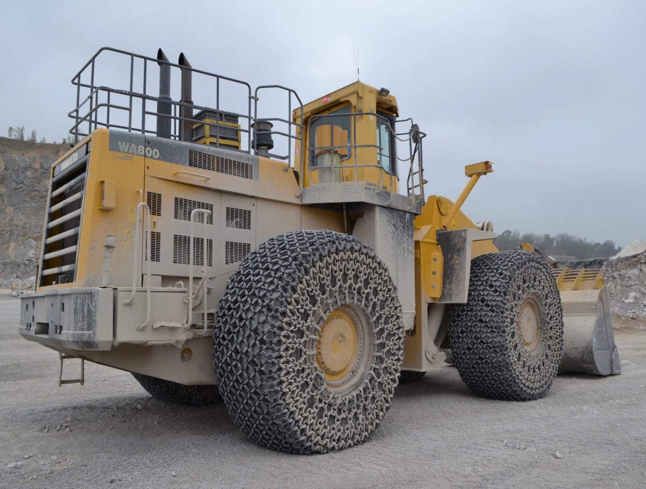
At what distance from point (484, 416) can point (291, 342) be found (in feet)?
8.97

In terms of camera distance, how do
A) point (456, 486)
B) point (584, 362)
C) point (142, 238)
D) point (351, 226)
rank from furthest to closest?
point (584, 362) → point (351, 226) → point (142, 238) → point (456, 486)

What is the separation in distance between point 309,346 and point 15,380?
6298 millimetres

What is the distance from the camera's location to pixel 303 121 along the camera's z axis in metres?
7.23

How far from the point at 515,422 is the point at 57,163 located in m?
5.23

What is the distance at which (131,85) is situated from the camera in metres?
5.28

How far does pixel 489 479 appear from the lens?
13.3 ft

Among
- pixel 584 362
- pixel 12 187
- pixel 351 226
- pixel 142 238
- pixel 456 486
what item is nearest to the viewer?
pixel 456 486

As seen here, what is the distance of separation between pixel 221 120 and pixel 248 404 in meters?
2.98

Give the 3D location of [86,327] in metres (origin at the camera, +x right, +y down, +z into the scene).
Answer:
(-1.72, 0.61, 4.24)

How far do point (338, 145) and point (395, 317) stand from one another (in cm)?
235

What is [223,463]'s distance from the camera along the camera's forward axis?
14.4 feet

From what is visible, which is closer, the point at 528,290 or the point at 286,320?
the point at 286,320

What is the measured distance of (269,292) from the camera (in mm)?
4572

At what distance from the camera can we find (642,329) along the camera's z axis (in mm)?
16969

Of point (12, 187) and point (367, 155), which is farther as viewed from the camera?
point (12, 187)

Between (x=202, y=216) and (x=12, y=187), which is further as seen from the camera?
(x=12, y=187)

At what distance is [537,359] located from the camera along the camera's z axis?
7286 millimetres

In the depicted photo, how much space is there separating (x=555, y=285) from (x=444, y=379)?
7.16ft

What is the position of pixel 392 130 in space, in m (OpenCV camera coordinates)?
(0.84, -1.38, 7.06)

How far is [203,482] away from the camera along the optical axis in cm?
400

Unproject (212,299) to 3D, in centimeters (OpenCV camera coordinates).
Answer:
(-100, 49, 526)

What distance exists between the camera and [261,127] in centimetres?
637
